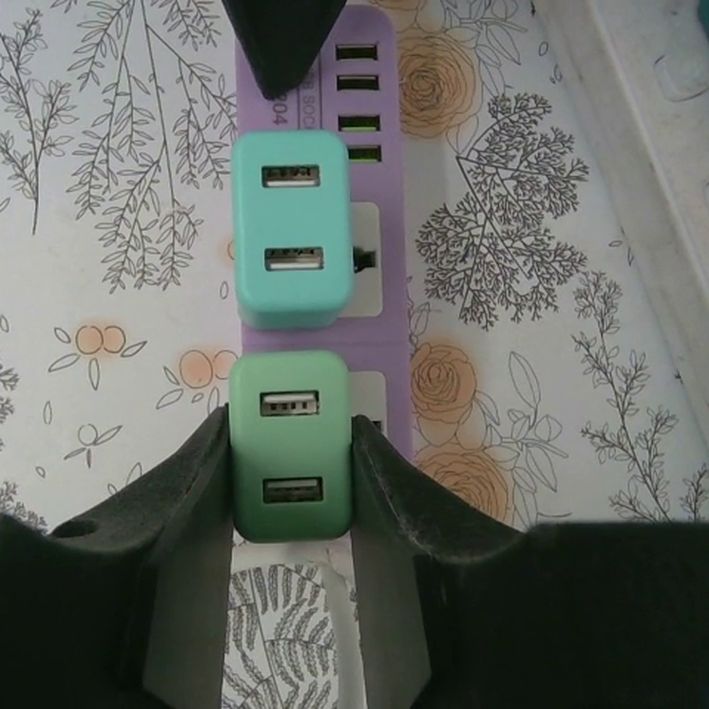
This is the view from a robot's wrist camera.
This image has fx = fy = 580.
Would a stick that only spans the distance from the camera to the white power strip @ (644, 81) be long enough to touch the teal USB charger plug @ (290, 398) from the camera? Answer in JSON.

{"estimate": "yes"}

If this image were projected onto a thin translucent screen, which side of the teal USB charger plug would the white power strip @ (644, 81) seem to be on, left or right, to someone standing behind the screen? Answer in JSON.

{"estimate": "left"}

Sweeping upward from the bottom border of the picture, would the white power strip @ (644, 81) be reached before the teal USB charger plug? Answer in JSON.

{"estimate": "no"}

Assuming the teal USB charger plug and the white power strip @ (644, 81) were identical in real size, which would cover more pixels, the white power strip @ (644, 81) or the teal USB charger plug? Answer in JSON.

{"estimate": "the teal USB charger plug"}

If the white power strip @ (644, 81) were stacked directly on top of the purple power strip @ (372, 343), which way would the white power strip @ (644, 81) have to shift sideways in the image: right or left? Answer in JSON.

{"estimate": "left"}

